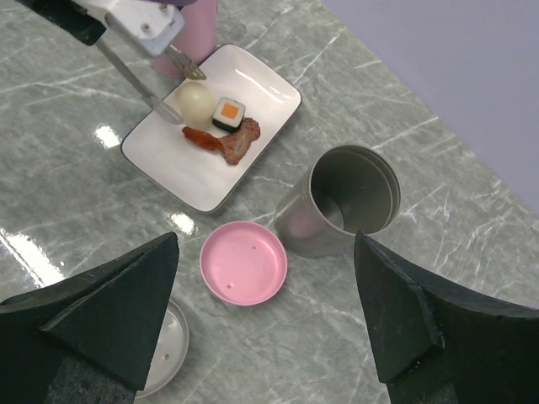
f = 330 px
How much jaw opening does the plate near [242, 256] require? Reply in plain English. That'd be about 11.2 cm.
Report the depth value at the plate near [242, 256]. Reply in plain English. I'd estimate 44.5 cm.
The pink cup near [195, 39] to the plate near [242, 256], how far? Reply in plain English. Around 30.4 cm.
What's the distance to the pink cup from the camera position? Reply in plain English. Approximately 45.4 cm.
